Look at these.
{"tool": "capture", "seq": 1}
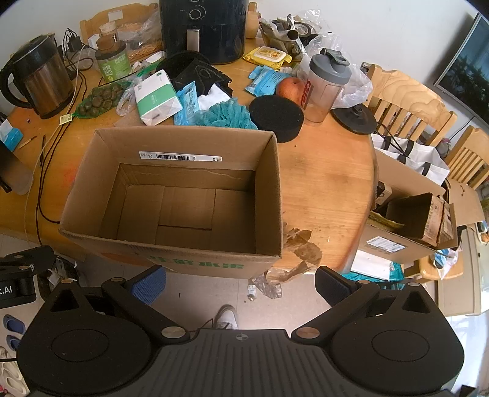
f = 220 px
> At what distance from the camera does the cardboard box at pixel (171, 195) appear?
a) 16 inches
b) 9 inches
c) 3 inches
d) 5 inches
a
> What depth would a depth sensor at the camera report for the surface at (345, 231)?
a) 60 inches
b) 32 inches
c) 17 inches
c
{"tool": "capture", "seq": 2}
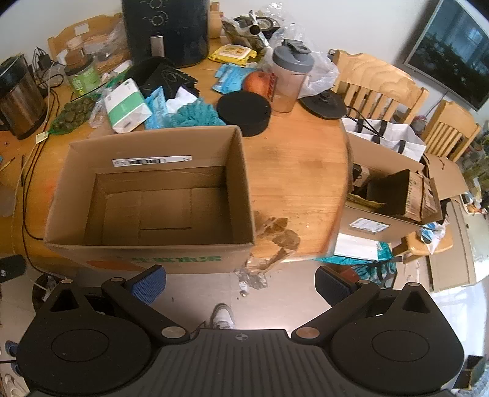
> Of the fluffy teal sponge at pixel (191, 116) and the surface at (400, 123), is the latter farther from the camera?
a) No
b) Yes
b
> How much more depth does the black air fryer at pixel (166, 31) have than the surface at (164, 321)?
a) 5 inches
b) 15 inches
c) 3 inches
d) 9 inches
b
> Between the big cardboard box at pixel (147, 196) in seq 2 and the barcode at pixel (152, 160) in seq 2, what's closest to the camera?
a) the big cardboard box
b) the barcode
b
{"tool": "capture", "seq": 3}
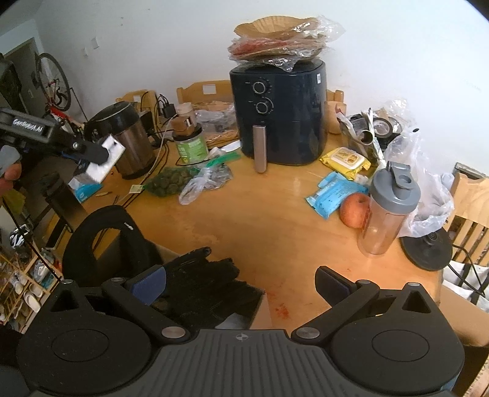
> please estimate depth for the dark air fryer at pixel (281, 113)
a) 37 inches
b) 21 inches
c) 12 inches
b
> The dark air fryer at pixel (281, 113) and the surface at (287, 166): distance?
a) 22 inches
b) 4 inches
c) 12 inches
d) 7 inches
d
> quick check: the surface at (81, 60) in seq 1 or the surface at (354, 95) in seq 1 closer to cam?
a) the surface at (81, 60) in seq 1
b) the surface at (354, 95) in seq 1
b
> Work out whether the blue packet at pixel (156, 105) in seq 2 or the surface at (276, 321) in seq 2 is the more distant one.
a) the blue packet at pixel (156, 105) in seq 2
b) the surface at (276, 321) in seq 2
b
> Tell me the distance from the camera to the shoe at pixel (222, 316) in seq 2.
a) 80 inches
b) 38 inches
b
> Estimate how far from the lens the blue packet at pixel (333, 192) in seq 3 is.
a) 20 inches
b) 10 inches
a
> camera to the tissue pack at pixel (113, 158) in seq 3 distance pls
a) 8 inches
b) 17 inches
a
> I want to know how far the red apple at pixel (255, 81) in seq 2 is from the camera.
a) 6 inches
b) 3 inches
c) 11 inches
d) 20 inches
d
